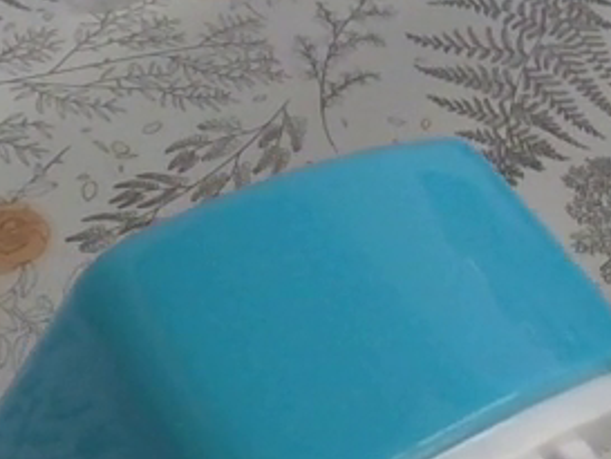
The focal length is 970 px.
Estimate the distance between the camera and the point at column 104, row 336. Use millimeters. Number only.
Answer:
70
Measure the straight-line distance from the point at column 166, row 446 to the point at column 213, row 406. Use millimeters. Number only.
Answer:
5
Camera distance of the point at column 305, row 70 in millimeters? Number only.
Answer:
396
